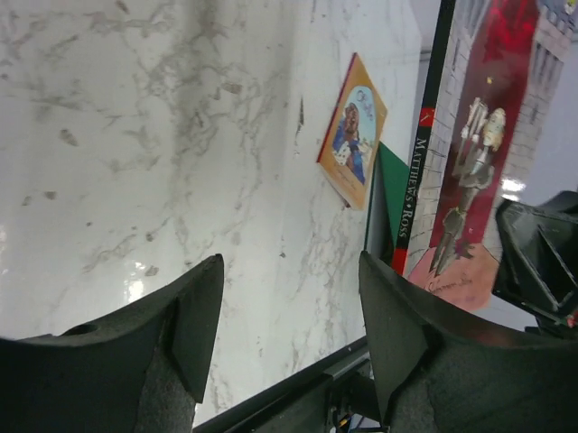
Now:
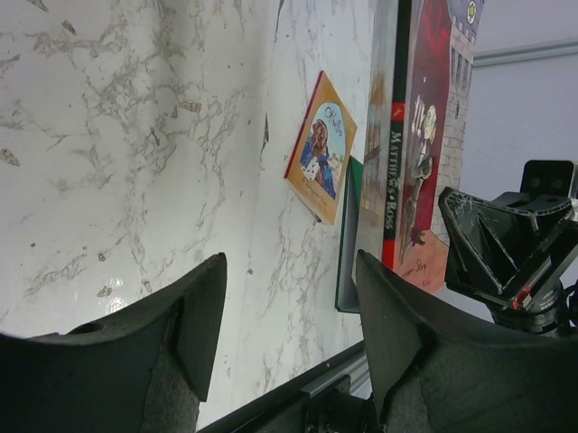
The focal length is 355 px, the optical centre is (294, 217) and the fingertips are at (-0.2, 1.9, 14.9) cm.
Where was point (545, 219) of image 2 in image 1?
out of view
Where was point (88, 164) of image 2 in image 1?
[138, 145]
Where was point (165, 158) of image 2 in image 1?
[208, 140]
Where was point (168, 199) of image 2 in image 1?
[209, 182]
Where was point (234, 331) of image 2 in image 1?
[265, 313]
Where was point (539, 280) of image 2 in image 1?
out of view
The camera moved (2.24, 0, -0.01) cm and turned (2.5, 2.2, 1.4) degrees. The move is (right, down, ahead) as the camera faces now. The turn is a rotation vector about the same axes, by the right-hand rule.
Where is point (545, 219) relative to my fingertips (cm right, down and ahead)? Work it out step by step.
Match in image 1: out of view, so can't triangulate
Estimated depth: about 25.6 cm
Right of the camera: about 18.4 cm
Down from the camera: about 0.1 cm
Offset = (right, down, depth) - fingertips = (18.4, 0.1, 25.6) - (-0.2, 1.9, 14.9) = (18.6, -1.8, 10.7) cm
Would the fingertips close on that exact spot? no
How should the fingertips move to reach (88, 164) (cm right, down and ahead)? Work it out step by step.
Match in image 1: (138, 145)
Lens distortion: small
With the camera's turn undone = (138, 145) rotated by (-2.5, -2.2, -1.4) degrees = (121, 164)
Parallax in x = 121 - 88 = 33 px
Pixels from centre = 121 - 294 = -173 px
Depth = (focal length * move right - pixels from centre * move ahead) / parallax = (355 * 2.24 - (-173) * (-0.01)) / 33 = (795.2 - 1.73) / 33 = 793.47 / 33 = 24.0 cm
Right of the camera: about -14.1 cm
Down from the camera: about -3.7 cm
Offset = (right, down, depth) - fingertips = (-14.1, -3.7, 24.0) - (-0.2, 1.9, 14.9) = (-13.9, -5.6, 9.1) cm
Would the fingertips close on that exact spot? no
